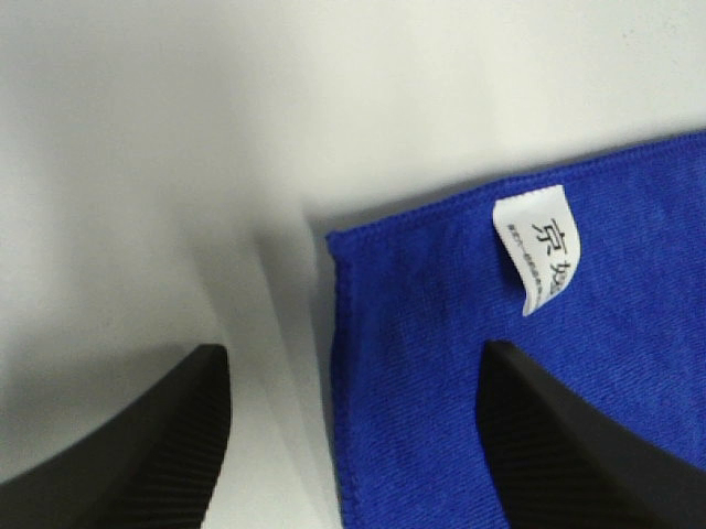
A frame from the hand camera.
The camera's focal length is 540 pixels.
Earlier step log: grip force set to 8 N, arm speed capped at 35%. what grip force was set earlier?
8 N

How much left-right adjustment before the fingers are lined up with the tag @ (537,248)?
5.2 centimeters to the right

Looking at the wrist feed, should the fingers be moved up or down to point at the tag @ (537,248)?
up

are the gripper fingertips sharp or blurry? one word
blurry

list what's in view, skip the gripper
blue cloth, white tag, pale surface

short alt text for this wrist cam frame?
Gripper above a blue cloth corner

